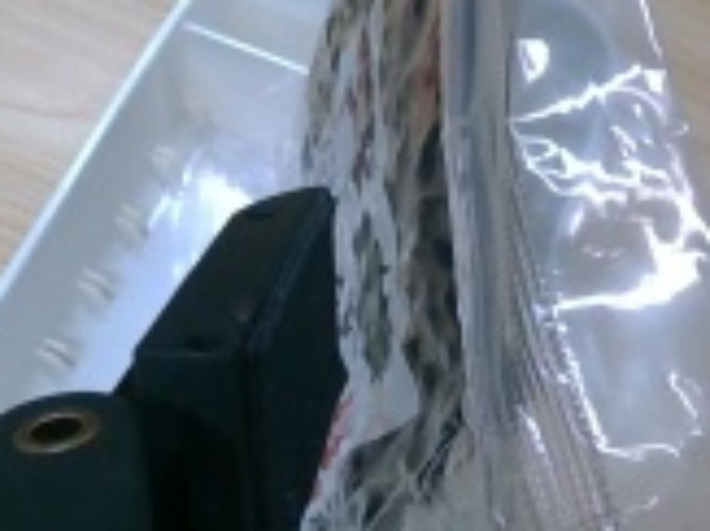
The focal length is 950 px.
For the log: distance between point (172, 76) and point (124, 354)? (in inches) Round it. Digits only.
4
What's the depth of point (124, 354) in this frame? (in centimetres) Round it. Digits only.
33
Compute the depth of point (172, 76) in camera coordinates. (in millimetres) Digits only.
322
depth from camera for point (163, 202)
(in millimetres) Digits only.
340
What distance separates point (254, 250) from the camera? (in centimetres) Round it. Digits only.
9
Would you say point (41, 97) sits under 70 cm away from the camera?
yep
